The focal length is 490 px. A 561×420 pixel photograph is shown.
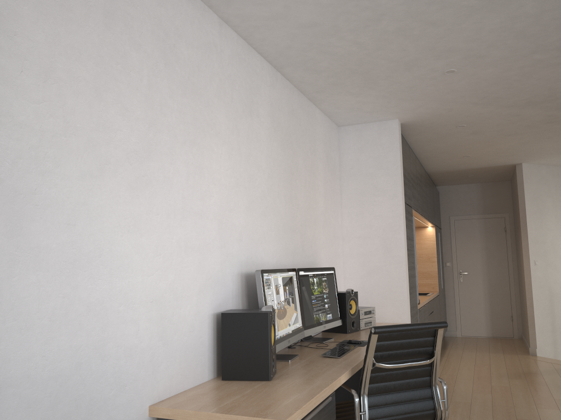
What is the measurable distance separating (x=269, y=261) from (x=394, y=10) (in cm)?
167

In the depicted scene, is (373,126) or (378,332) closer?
(378,332)

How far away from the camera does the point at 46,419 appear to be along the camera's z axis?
1512 millimetres

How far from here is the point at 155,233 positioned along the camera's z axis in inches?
81.6

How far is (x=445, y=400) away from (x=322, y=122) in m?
2.64

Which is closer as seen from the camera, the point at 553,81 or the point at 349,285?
the point at 553,81

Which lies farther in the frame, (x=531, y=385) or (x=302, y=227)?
(x=531, y=385)

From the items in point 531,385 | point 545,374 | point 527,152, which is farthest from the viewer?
point 527,152

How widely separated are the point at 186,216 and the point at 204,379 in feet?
2.62

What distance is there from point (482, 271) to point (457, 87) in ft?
17.9

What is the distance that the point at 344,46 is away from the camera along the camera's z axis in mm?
3123

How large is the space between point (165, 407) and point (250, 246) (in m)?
1.16

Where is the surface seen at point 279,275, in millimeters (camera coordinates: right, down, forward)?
(-8, 396, 2940)

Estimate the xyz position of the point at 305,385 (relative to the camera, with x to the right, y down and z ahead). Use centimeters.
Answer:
(12, 81, 224)

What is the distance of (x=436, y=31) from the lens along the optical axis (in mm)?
2958

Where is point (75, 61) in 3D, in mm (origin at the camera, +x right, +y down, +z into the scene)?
(-724, -526, 1719)

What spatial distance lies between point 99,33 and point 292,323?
199cm

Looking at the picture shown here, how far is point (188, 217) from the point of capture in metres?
2.31

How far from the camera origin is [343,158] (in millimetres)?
4897

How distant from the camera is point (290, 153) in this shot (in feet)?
11.9

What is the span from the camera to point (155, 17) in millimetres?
2173

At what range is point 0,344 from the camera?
139 centimetres

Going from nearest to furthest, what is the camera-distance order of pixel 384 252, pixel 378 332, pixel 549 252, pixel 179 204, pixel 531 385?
pixel 179 204, pixel 378 332, pixel 384 252, pixel 531 385, pixel 549 252
